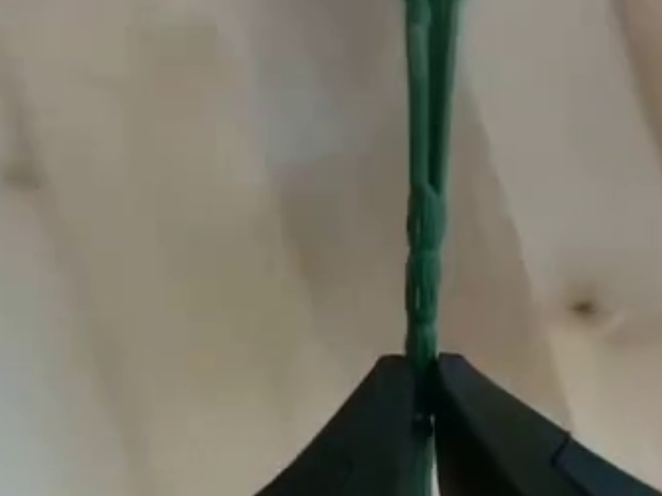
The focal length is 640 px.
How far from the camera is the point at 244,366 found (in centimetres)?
13.4

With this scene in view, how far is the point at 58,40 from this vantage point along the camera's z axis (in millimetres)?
129

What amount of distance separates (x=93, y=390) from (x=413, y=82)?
9.1cm

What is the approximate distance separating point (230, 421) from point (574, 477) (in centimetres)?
8.7

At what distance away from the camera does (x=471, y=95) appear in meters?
0.125

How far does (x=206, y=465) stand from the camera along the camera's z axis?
137mm

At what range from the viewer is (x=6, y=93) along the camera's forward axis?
0.431ft

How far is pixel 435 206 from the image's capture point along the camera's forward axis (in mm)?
123

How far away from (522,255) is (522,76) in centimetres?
3.5

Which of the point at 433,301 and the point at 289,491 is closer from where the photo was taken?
the point at 289,491

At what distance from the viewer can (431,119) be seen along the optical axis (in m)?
0.120

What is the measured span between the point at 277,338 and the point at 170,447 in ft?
0.111

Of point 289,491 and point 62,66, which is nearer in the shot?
point 289,491

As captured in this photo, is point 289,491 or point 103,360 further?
point 103,360

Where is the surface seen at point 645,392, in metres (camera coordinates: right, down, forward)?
(0.066, 0.030, 0.129)

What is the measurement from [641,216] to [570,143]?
2.1 centimetres

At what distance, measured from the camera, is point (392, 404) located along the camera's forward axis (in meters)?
0.083

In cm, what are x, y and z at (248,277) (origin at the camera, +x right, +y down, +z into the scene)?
(-1.7, 0.6, 13.2)

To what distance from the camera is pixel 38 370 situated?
0.137m

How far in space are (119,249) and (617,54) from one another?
0.348 ft

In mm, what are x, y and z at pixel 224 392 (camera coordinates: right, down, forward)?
(-22, 31, 135)
